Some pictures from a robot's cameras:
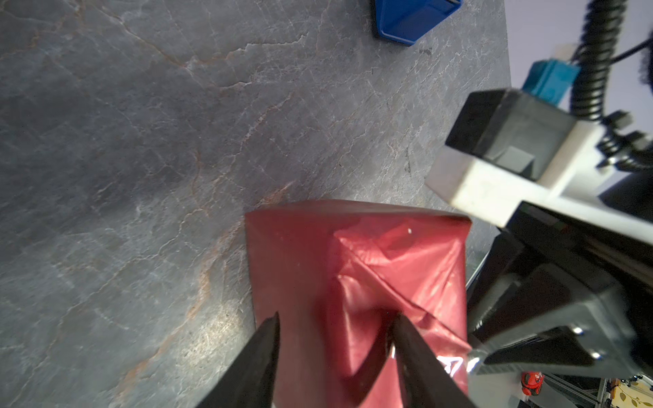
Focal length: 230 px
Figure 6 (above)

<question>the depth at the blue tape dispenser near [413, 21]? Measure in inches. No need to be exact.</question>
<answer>The depth is 9 inches.</answer>
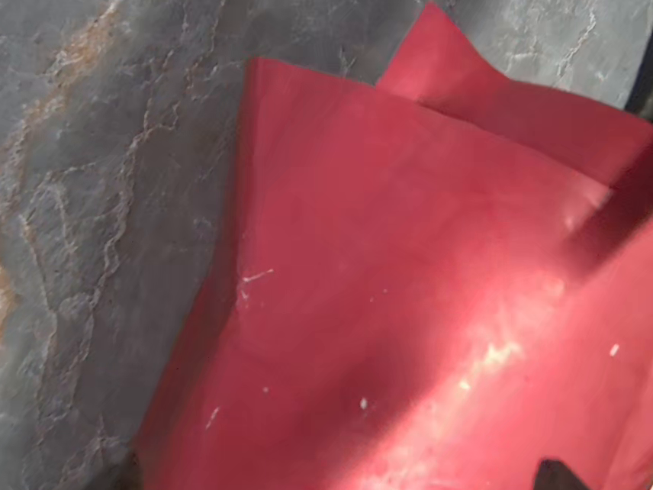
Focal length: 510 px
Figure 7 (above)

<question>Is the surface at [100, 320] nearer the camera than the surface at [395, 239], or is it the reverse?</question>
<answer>The surface at [395, 239] is closest.</answer>
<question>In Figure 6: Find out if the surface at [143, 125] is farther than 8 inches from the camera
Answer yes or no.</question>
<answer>No.</answer>
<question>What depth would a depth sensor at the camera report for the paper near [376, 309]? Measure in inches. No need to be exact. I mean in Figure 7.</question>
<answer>5 inches.</answer>
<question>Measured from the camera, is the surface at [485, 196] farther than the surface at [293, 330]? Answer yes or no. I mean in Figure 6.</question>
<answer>No.</answer>
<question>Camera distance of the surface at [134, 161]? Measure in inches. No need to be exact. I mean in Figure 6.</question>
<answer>It's roughly 6 inches from the lens.</answer>
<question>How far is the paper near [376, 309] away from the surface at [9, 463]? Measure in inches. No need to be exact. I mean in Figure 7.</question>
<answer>Close to 6 inches.</answer>
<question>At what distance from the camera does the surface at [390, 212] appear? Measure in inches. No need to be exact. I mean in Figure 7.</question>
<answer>I'd say 5 inches.</answer>
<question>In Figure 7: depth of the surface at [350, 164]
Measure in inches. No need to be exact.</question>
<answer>Close to 5 inches.</answer>
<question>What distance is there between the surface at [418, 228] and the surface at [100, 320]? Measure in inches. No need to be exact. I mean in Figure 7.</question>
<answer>roughly 5 inches</answer>
